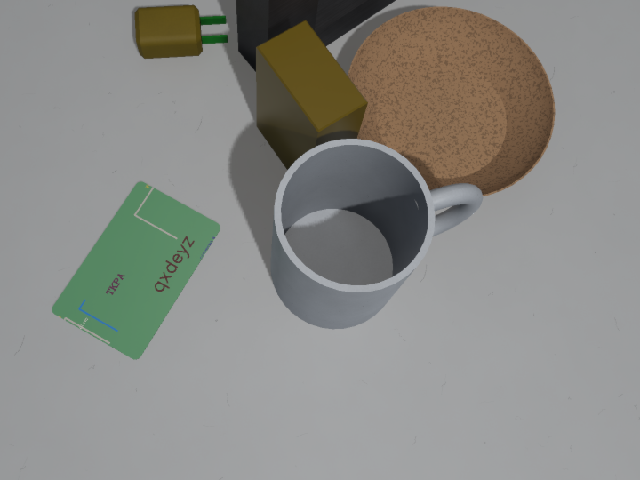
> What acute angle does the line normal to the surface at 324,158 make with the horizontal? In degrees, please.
0
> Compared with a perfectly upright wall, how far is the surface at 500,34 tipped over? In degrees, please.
34
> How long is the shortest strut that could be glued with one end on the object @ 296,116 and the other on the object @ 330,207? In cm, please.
0.8
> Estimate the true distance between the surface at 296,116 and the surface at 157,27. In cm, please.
12.3
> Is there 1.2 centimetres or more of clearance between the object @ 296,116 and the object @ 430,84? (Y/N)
N
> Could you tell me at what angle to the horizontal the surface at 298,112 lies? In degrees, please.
89
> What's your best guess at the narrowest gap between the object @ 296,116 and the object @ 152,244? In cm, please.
5.0
